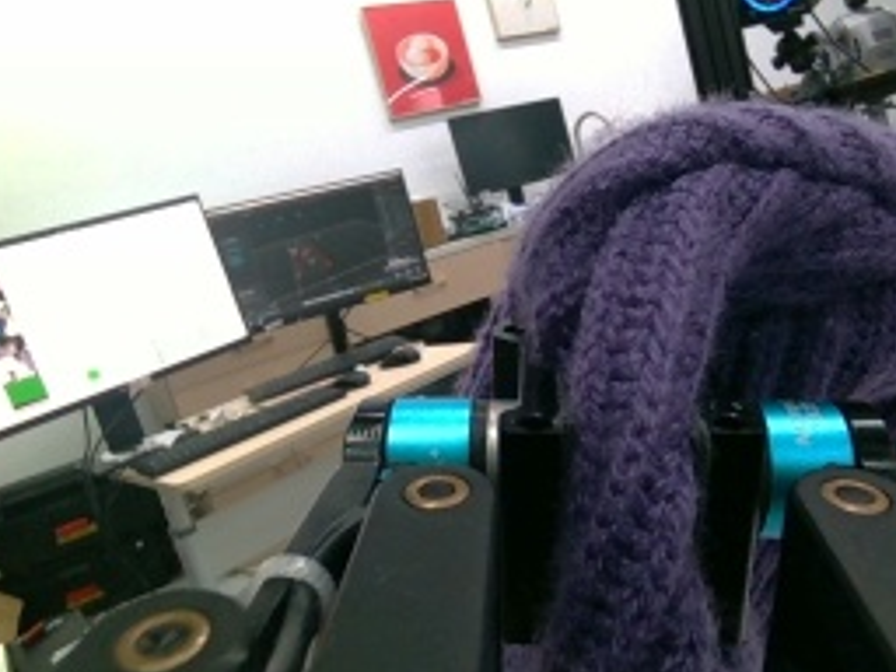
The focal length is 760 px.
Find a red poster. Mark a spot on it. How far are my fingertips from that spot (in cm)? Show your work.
Where the fingertips would meet: pixel (594, 381), depth ~ 11.2 cm
Red poster: pixel (418, 50), depth ~ 336.6 cm
Forward = object depth - fingertip depth = 336.6 - 11.2 = 325.4 cm
Right of the fingertips ~ -47.3 cm
Down from the fingertips ~ -127.7 cm
Straight-line distance = sqrt(forward**2 + right**2 + down**2) = sqrt(325.4**2 + (-47.3)**2 + (-127.7)**2) = 352.7 cm
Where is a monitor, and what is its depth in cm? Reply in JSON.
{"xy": [43, 316], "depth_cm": 150.1}
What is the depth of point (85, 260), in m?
1.559
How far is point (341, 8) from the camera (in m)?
3.164
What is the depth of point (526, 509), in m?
0.084
